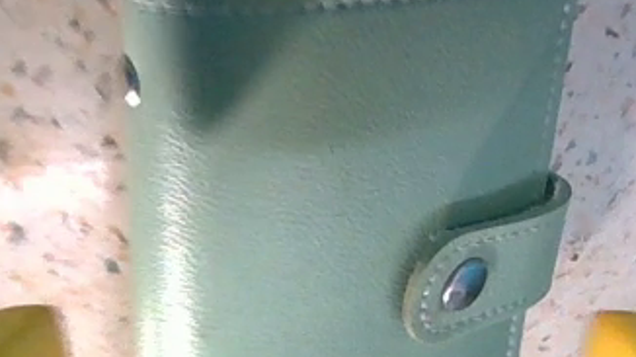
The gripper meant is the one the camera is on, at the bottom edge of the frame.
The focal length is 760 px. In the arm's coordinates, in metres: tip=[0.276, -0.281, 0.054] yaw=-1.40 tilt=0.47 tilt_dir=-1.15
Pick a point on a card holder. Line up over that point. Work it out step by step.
Card holder: at (348, 198)
Where the gripper would land: (258, 258)
Error right in the picture ~ 0.014 m
Error up in the picture ~ 0.007 m
Picture right, in the arm's axes = (cos(yaw), sin(yaw)) = (cos(-1.40), sin(-1.40)) = (0.170, -0.985)
Picture up, in the arm's axes = (-sin(yaw), cos(yaw)) = (0.985, 0.170)
Move = error right * picture right + error up * picture up = 0.014 * (0.170, -0.985) + 0.007 * (0.985, 0.170) = (0.009, -0.013) m
Goal = tip + move = (0.276, -0.281) + (0.009, -0.013) = (0.285, -0.294) m
Length of the move = sqrt(0.009**2 + (-0.013)**2) = 0.016 m
Lined up already (within 0.02 m)? 0.016 < 0.02, so yes
